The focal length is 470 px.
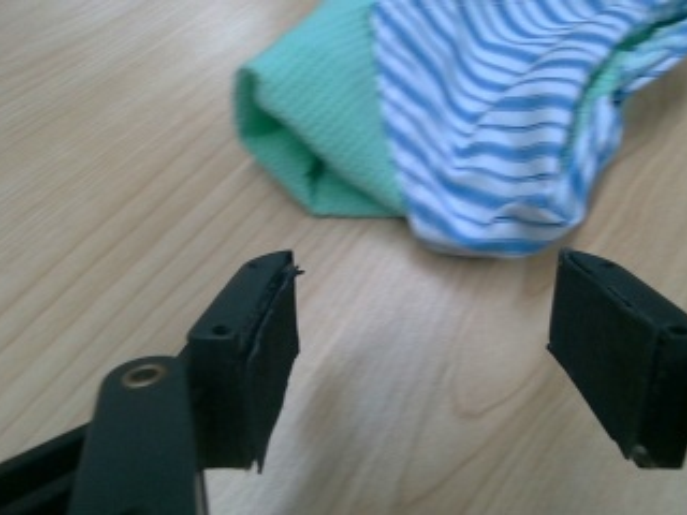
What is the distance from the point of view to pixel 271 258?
0.095 metres

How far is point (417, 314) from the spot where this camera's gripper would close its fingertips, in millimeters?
32

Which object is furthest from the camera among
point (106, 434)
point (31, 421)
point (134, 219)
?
point (134, 219)

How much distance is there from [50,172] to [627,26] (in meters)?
0.210

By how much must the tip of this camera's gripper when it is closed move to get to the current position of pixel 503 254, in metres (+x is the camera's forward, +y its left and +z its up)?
(0.025, -0.031, 0.009)

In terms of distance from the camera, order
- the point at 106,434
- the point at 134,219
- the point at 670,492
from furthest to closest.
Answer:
the point at 134,219, the point at 670,492, the point at 106,434

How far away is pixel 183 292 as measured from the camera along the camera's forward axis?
15.2 centimetres

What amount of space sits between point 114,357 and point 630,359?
136 millimetres

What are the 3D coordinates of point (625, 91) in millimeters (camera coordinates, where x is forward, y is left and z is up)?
(148, -94, 55)

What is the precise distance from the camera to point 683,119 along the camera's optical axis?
169 mm

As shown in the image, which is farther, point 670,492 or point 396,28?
point 396,28

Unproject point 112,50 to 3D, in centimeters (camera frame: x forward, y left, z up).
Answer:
(20.8, 9.9, 9.0)

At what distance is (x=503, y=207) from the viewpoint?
0.445 ft

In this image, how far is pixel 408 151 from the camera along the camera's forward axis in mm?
147

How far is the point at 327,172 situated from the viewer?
16.3cm

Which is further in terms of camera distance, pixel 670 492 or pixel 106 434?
pixel 670 492

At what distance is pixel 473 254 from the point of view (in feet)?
0.458

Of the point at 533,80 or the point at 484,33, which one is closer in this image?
the point at 533,80

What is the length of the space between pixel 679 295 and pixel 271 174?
0.141m

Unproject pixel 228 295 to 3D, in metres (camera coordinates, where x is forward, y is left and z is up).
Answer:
(0.083, 0.020, -0.007)

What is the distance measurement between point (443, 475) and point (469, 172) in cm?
8.9

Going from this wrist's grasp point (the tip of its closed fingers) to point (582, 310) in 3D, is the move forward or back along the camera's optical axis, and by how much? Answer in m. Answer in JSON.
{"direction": "back", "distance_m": 0.028}

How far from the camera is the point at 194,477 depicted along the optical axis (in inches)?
2.05

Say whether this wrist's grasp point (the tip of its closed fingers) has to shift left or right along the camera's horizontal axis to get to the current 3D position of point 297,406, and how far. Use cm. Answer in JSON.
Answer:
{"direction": "left", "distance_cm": 3.1}

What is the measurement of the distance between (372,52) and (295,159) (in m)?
0.044

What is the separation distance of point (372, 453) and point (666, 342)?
0.084 meters

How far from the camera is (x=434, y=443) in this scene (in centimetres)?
12.6
